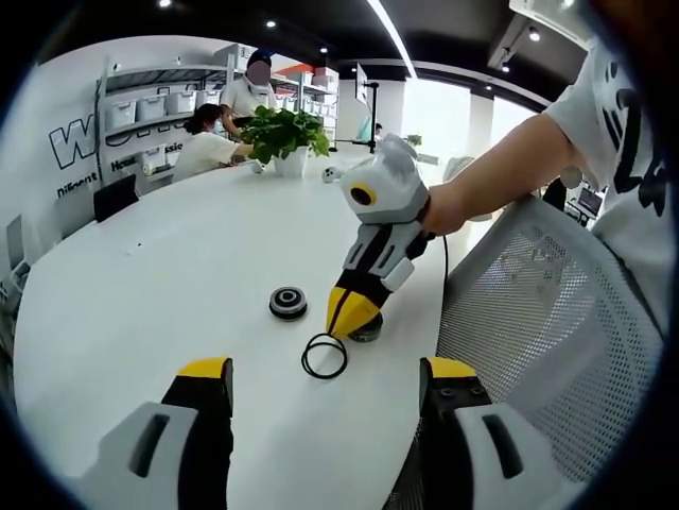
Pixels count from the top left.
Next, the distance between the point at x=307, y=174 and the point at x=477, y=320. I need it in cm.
approx 85.9 centimetres
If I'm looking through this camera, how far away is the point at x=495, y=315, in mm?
The camera is 202 millimetres from the point at x=495, y=315.
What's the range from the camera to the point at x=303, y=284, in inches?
12.0 inches or so.
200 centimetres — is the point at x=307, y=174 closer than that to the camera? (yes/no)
Yes.
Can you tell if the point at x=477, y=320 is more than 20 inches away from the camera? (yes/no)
No.
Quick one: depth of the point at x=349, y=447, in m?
0.133 metres or so.
